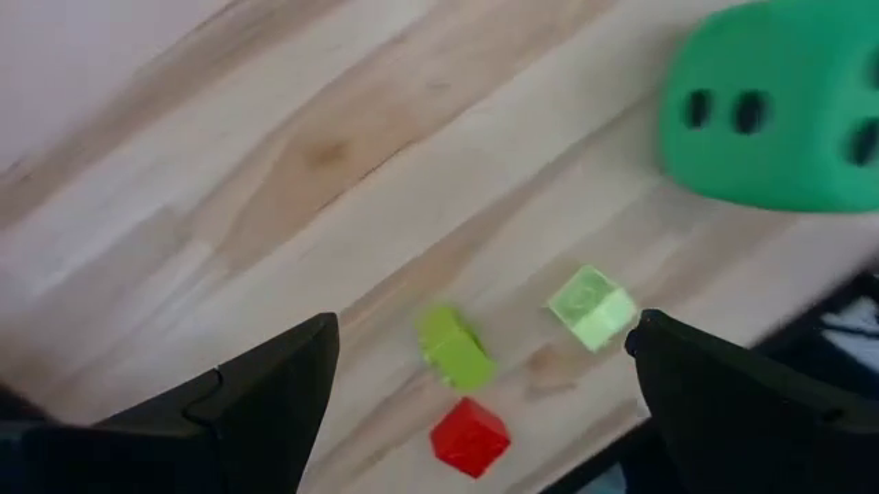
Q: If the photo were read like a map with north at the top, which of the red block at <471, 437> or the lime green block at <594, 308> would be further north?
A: The lime green block
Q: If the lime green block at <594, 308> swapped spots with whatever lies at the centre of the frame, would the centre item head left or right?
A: Right
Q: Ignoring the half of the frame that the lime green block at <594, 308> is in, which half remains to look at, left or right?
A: Left
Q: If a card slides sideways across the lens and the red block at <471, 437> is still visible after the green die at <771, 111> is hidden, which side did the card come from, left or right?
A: Right
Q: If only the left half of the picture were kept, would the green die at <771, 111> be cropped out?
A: Yes
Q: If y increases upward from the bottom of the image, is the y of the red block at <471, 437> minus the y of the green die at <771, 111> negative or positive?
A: Negative
